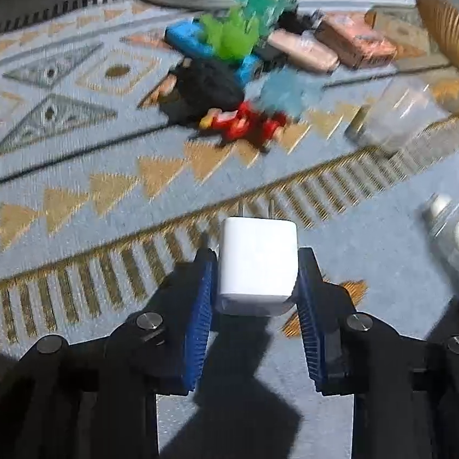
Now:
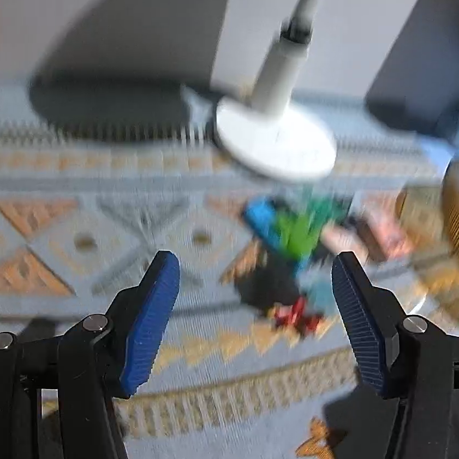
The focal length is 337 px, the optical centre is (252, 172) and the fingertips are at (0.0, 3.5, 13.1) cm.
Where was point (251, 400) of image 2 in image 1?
[192, 246]
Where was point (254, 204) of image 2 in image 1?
[178, 24]
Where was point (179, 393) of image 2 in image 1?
[85, 256]
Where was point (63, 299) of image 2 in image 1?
out of view
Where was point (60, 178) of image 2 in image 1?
out of view
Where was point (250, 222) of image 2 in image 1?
[175, 43]
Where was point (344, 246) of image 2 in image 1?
[302, 49]
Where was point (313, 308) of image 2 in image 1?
[266, 108]
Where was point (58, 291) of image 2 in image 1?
out of view
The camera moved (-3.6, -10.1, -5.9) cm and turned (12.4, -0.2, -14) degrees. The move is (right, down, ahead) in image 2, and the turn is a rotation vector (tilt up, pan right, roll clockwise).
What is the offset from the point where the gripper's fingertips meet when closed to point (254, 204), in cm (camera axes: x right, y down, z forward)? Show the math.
Same point in image 1: (178, 24)
Lens distortion: too large to triangulate
Estimated depth ≈ 31.7 cm
Right of the camera = (x - centre x) × depth / focal length = (254 - 252) × 31.7 / 337 = 0.2 cm
Down from the camera = (y - centre y) × depth / focal length = (204 - 172) × 31.7 / 337 = 3.0 cm
From the fingertips = (right, down, depth) - fingertips = (0.2, 3.0, 31.7) - (0.0, 3.5, 13.1) = (0.2, -0.5, 18.6) cm
Would closing now pinch that exact spot? no
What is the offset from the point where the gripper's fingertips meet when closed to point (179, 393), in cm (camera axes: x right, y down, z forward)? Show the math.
Same point in image 1: (85, 256)
Lens distortion: noticeable, but triangulation still works here
Corrected for the turn = (85, 256) rotated by (-12.4, 0.2, 14) degrees = (50, 291)
Shift in x = 50 - 179 = -129 px
Pixels from centre = 50 - 252 = -202 px
Depth = (focal length × move right - pixels from centre × move ahead) / shift = (337 × (-3.6) - (-202) × (-5.9)) / (-129) = (-1213.2 - 1191.8) / (-129) = -2405 / (-129) = 18.6 cm
Right of the camera ≈ -4.9 cm
Down from the camera ≈ 14.9 cm
From the fingertips = (right, down, depth) - fingertips = (-4.9, 14.9, 18.6) - (0.0, 3.5, 13.1) = (-4.9, 11.4, 5.5) cm
Would closing now pinch that exact spot? no
